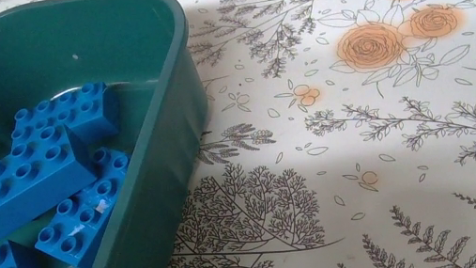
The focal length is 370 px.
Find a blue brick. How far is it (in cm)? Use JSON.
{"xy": [14, 188], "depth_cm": 17.7}
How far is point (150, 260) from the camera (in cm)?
15.7
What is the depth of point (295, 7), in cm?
26.3
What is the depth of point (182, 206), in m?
0.190
